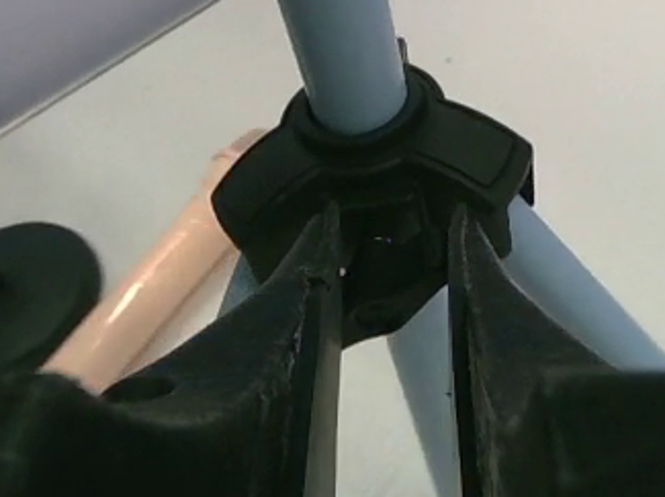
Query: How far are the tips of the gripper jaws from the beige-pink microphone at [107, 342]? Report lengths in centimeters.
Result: about 32.9cm
